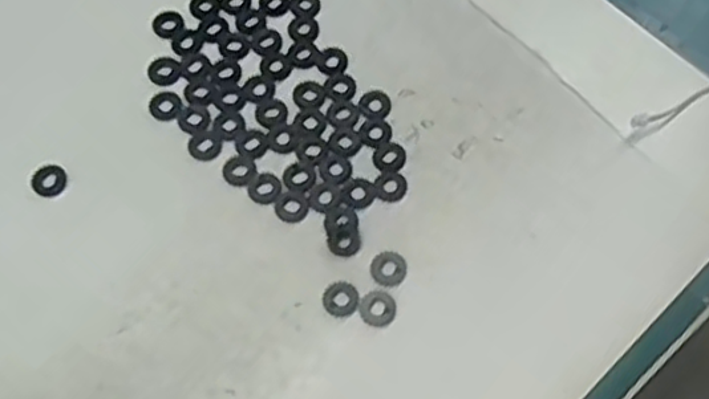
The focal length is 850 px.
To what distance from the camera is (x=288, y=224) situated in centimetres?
26.5

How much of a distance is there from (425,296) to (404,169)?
4.3 cm

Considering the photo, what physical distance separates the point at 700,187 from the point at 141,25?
0.193 meters

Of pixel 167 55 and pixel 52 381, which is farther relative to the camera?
pixel 167 55

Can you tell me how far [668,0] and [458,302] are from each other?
13.6 centimetres

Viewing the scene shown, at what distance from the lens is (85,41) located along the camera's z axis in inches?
11.49

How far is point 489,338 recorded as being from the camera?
0.248 metres

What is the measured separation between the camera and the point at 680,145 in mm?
272

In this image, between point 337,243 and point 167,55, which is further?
point 167,55

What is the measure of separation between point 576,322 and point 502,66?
89mm

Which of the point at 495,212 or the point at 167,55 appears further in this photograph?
the point at 167,55

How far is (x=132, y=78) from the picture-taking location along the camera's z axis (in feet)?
0.937

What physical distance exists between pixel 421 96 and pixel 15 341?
145mm

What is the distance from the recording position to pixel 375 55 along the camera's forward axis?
0.947ft

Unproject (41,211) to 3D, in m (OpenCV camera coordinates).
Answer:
(-0.097, 0.004, 0.269)

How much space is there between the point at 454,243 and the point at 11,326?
13.3 cm

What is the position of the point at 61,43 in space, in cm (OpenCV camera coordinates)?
(-9.9, -5.3, 29.2)

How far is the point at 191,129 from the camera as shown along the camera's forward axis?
0.279m

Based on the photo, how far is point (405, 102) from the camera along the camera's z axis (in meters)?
0.281

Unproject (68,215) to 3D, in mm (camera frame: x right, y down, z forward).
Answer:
(-88, 5, 268)

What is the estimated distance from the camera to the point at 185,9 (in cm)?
29.6
